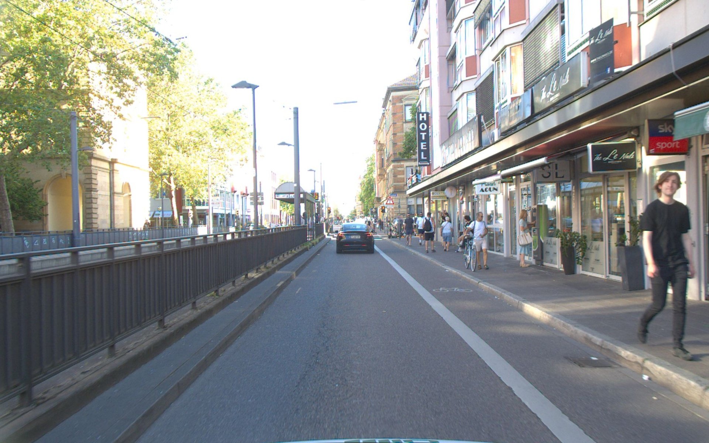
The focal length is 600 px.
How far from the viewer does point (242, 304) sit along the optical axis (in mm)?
9903

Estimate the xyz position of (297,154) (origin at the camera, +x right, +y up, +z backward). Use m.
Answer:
(-2.95, 2.83, -28.18)

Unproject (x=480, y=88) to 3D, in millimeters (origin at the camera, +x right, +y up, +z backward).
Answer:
(4816, 4934, -23772)

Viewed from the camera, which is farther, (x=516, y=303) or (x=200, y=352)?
(x=516, y=303)

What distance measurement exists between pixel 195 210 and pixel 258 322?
67073 mm

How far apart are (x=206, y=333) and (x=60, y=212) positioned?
4345cm

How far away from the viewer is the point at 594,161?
13822 millimetres

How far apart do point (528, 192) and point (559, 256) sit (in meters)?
2.89

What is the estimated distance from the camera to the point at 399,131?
73796mm

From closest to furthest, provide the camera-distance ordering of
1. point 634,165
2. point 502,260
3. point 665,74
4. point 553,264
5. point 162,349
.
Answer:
point 162,349, point 665,74, point 634,165, point 553,264, point 502,260

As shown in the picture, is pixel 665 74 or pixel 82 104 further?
pixel 82 104

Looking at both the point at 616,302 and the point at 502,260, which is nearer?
the point at 616,302

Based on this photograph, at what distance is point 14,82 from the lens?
117 feet

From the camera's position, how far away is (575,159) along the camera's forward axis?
1465 cm

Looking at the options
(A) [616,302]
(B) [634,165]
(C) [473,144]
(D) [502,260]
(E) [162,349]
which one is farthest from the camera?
(C) [473,144]

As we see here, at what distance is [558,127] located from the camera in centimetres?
1335

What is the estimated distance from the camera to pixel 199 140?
62.2m

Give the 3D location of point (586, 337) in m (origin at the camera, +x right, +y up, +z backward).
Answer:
(3.00, -1.52, -7.93)

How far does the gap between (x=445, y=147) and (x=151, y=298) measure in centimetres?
2237

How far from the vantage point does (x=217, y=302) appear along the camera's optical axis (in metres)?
8.90

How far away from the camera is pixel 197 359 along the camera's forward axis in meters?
6.05

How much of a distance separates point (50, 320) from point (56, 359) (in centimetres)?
27

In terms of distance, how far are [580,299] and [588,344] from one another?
2.98 meters
